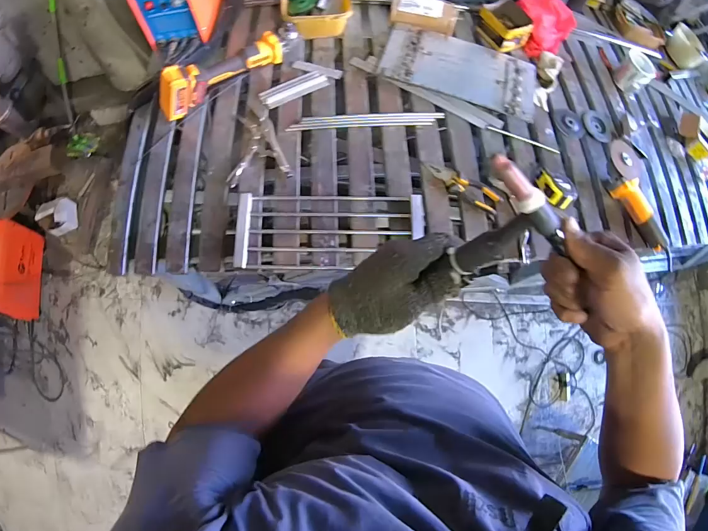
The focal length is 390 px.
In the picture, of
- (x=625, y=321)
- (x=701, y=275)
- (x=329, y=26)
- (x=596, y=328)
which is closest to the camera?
(x=625, y=321)

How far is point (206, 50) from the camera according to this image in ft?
2.688

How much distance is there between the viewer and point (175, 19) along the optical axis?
728mm

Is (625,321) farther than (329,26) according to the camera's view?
No

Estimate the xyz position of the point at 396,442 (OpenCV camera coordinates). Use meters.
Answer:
(0.041, 0.174, 0.352)

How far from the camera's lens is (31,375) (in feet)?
4.822

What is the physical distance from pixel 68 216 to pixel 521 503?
1930 millimetres

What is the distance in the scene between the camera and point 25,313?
1.449m

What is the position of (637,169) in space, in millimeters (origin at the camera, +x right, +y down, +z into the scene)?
(683, -216, 730)

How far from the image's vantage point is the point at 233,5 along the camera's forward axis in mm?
866

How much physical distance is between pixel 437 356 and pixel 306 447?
1.280 m

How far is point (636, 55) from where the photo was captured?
78.8 centimetres

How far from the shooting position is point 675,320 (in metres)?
1.614

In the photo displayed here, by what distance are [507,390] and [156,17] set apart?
1.824m

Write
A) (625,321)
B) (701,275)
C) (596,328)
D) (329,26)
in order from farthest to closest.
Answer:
1. (701,275)
2. (329,26)
3. (596,328)
4. (625,321)

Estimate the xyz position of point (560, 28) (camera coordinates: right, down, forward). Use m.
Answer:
(0.604, -0.677, 0.853)

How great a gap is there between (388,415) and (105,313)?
1.679m

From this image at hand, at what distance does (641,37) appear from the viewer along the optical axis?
0.898 metres

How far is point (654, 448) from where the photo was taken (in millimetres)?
285

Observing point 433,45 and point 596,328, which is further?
point 433,45

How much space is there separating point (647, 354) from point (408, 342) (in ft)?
4.321

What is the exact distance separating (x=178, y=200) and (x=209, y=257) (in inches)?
5.91
